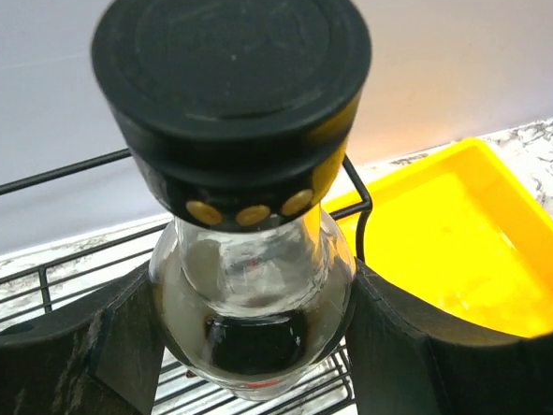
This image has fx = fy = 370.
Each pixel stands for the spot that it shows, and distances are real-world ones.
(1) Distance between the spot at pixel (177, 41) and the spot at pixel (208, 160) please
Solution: 1.9 cm
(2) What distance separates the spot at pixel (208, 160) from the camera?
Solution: 5.1 cm
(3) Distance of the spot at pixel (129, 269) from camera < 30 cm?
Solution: no
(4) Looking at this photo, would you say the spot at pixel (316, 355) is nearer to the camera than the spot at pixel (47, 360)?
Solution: no
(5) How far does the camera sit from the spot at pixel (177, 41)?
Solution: 5.3 cm
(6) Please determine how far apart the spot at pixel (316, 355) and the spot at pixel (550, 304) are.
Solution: 46.1 cm
